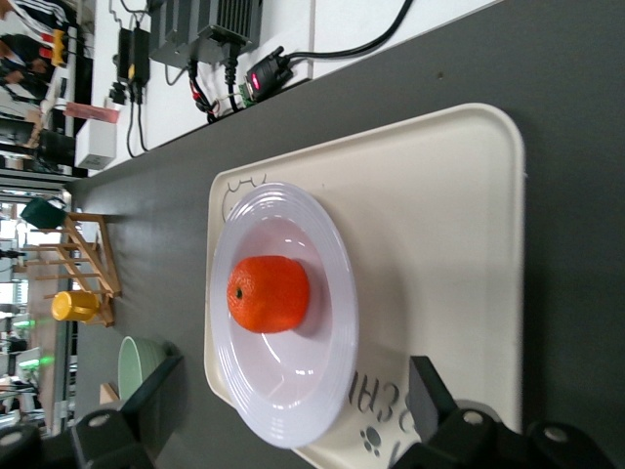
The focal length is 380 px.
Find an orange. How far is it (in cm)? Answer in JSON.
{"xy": [268, 293], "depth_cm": 30.7}
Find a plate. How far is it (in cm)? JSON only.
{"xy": [287, 378], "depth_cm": 36.0}
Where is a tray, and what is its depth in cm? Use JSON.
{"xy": [422, 192], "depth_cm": 25.5}
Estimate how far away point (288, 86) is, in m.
0.396
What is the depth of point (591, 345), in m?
0.180
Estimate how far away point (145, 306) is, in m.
0.720
